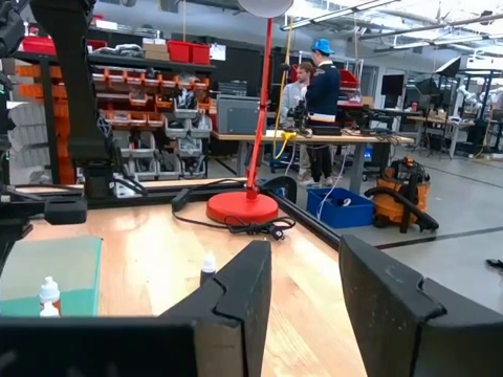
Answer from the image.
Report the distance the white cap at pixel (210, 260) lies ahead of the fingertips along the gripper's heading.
approximately 11 in
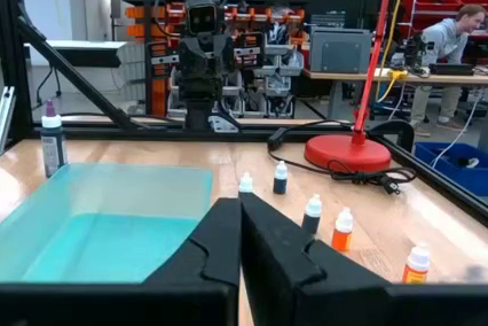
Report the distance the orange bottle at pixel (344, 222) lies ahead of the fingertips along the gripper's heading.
approximately 10 in
